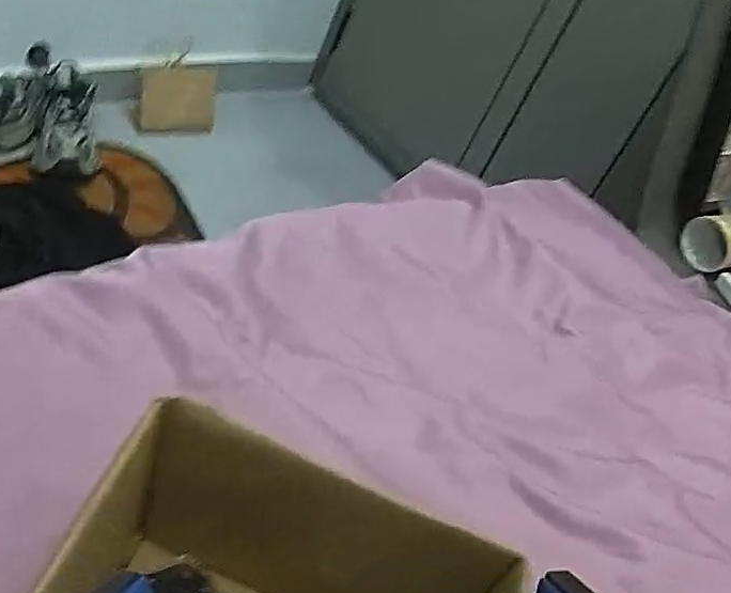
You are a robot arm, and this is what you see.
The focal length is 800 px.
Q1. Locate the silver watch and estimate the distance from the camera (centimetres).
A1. No silver watch visible.

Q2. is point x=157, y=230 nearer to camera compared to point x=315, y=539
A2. No.

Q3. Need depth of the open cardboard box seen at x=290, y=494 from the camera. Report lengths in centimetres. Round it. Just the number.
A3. 29

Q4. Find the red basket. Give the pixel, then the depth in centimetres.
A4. Not in view.

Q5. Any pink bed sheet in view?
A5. Yes.

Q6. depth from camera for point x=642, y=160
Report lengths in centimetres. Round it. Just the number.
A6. 120

